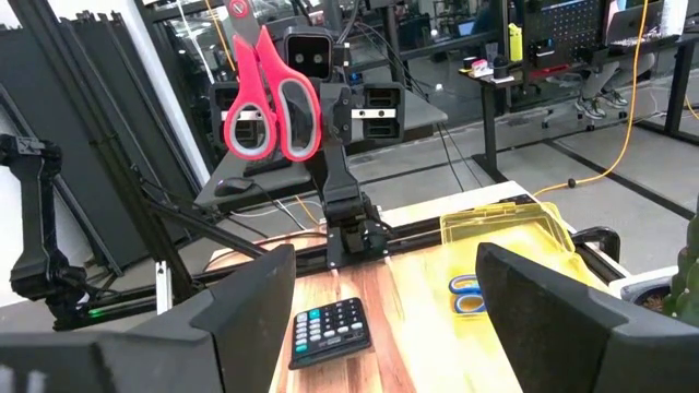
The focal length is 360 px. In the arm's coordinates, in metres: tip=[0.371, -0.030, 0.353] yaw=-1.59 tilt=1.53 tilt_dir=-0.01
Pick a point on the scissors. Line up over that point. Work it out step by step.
Scissors: at (250, 81)
Spot straight below the gripper: below the picture
Error right in the picture ≈ -0.075 m
Error up in the picture ≈ 0.163 m
Picture right, in the arm's axes = (cos(yaw), sin(yaw)) = (cos(-1.59), sin(-1.59)) = (-0.019, -1.000)
Picture up, in the arm's axes = (-sin(yaw), cos(yaw)) = (1.000, -0.019)
Move = error right × picture right + error up × picture up = -0.075 × (-0.019, -1.000) + 0.163 × (1.000, -0.019) = (0.164, 0.072) m
Goal = tip + move = (0.371, -0.030) + (0.164, 0.072) = (0.535, 0.042) m
Distance to move = √(0.164² + 0.072²) = 0.179 m
Lined up already (within 0.02 m)? 0.179 ≥ 0.02, so no
